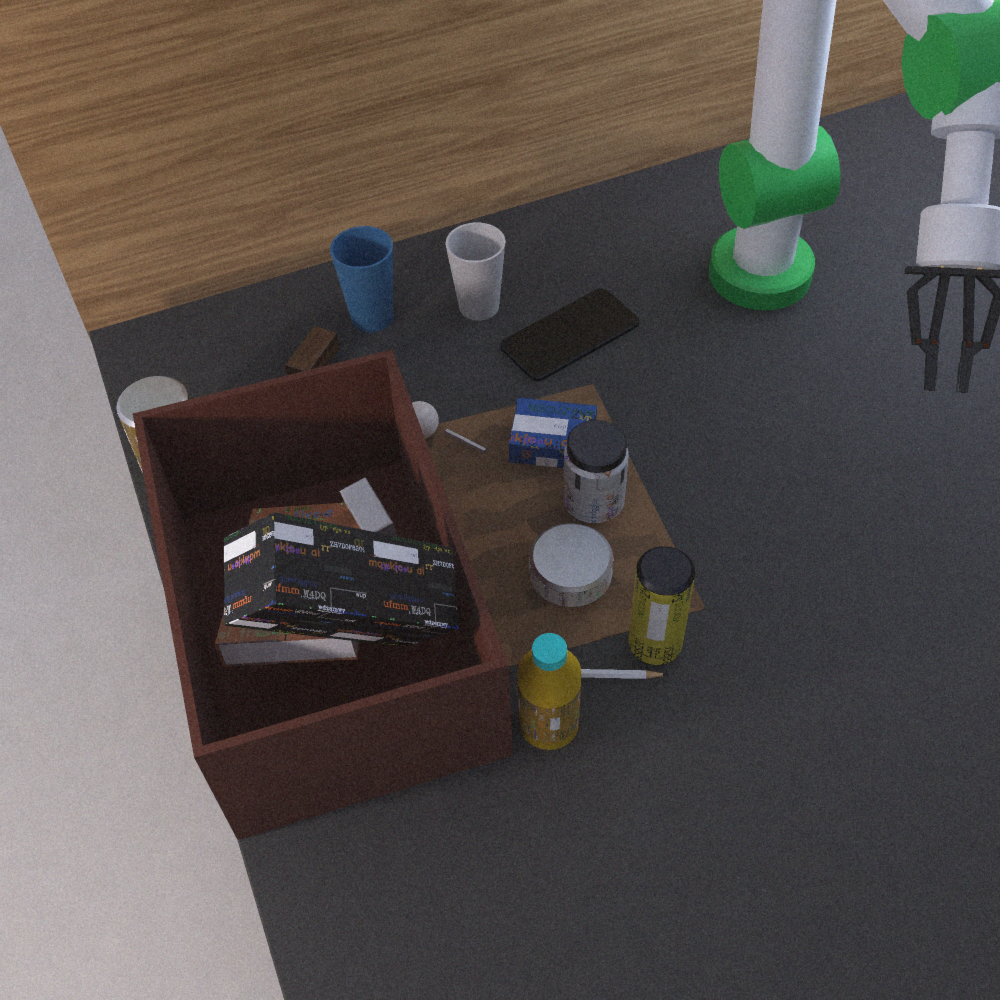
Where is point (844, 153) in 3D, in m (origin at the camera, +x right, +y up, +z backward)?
(0.470, 0.473, -1.655)

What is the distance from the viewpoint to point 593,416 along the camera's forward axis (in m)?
1.337

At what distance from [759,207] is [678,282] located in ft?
0.596

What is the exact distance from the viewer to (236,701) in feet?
3.837

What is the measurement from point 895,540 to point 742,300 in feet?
1.209

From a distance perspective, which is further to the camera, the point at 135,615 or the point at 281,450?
the point at 135,615

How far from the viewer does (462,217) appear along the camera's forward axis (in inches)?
68.27

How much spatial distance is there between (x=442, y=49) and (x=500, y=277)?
1.040ft

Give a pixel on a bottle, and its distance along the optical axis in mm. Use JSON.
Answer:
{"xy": [549, 693], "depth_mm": 1054}

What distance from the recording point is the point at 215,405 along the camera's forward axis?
3.902 feet

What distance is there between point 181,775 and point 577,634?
86.4 cm

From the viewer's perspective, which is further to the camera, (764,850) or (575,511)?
(575,511)

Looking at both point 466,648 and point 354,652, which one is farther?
point 466,648

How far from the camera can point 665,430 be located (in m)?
1.366

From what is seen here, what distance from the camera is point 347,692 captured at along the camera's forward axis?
117.2 centimetres

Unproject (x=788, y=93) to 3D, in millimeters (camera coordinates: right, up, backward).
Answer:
(304, 428, -1277)

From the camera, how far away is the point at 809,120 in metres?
1.305

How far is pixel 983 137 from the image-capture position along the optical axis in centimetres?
113.2
